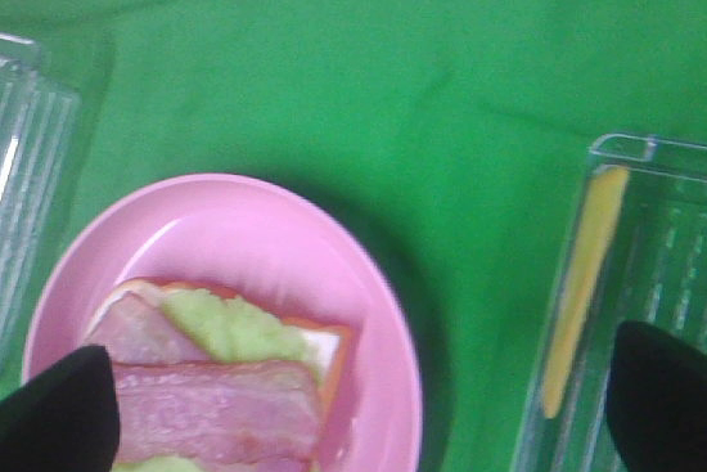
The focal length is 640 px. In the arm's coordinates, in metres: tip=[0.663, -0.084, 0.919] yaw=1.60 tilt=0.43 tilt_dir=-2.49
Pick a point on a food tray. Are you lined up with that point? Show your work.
Food tray: pixel (5, 120)
Going straight down, the gripper lands at: (442, 273)
Error right in the picture: about -0.260 m
Error up in the picture: about 0.079 m
Picture right, in the arm's axes = (cos(yaw), sin(yaw)) = (cos(1.60), sin(1.60)) = (-0.029, 1.000)
Picture up, in the arm's axes = (-sin(yaw), cos(yaw)) = (-1.000, -0.029)
Move = error right * picture right + error up * picture up = -0.260 * (-0.029, 1.000) + 0.079 * (-1.000, -0.029) = (-0.071, -0.262) m
New position = tip + move = (0.663, -0.084) + (-0.071, -0.262) = (0.592, -0.346) m
Distance to move = sqrt((-0.071)^2 + (-0.262)^2) = 0.271 m
Lined up (within 0.02 m)? 0.271 >= 0.02, so no
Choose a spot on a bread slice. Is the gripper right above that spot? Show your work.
Bread slice: pixel (328, 340)
Going straight down, the gripper lands at: (442, 273)
Error right in the picture: about -0.048 m
Error up in the picture: about -0.030 m
Picture right, in the arm's axes = (cos(yaw), sin(yaw)) = (cos(1.60), sin(1.60)) = (-0.029, 1.000)
Picture up, in the arm's axes = (-sin(yaw), cos(yaw)) = (-1.000, -0.029)
Move = error right * picture right + error up * picture up = -0.048 * (-0.029, 1.000) + (-0.030) * (-1.000, -0.029) = (0.031, -0.047) m
New position = tip + move = (0.663, -0.084) + (0.031, -0.047) = (0.694, -0.131) m
Distance to move = sqrt(0.031^2 + (-0.047)^2) = 0.056 m
Lined up (within 0.02 m)? 0.056 >= 0.02, so no
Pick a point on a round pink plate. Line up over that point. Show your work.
Round pink plate: pixel (239, 233)
Going straight down, the gripper lands at: (442, 273)
Error right in the picture: about -0.103 m
Error up in the picture: about 0.016 m
Picture right, in the arm's axes = (cos(yaw), sin(yaw)) = (cos(1.60), sin(1.60)) = (-0.029, 1.000)
Picture up, in the arm's axes = (-sin(yaw), cos(yaw)) = (-1.000, -0.029)
Move = error right * picture right + error up * picture up = -0.103 * (-0.029, 1.000) + 0.016 * (-1.000, -0.029) = (-0.013, -0.103) m
New position = tip + move = (0.663, -0.084) + (-0.013, -0.103) = (0.650, -0.187) m
Distance to move = sqrt((-0.013)^2 + (-0.103)^2) = 0.104 m
Lined up to begin with (within 0.02 m)? 0.104 >= 0.02, so no
